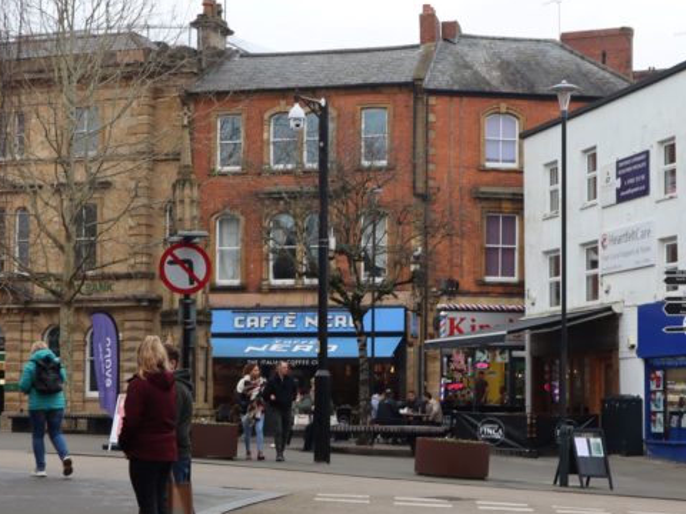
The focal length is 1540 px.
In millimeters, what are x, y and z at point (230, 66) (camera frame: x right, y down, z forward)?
(-3788, -6434, 52216)

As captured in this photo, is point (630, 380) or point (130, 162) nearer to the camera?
point (630, 380)

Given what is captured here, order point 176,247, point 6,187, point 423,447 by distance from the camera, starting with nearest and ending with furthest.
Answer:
point 176,247, point 423,447, point 6,187

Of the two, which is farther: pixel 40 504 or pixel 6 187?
pixel 6 187

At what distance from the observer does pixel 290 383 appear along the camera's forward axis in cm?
2903

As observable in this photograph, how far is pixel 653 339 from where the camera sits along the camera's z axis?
36.3 metres

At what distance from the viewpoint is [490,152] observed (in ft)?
162

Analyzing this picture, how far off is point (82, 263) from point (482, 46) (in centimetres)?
1683

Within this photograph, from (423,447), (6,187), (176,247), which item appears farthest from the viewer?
(6,187)

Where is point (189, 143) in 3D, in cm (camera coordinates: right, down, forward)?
(-494, -365, 4963)

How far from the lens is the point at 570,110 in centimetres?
4468

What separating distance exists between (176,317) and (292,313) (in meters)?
3.72

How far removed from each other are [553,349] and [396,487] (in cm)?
2025

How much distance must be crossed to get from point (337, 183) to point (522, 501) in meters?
22.7

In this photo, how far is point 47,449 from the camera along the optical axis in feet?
98.6

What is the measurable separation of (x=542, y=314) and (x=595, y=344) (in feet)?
11.0

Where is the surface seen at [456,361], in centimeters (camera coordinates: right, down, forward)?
(348, 322, 4712)

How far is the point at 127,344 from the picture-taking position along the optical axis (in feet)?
164

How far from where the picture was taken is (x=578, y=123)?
4159 centimetres

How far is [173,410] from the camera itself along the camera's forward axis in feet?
35.6

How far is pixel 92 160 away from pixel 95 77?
254 cm

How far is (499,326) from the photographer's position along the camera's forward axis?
44712 millimetres

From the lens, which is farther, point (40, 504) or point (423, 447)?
point (423, 447)
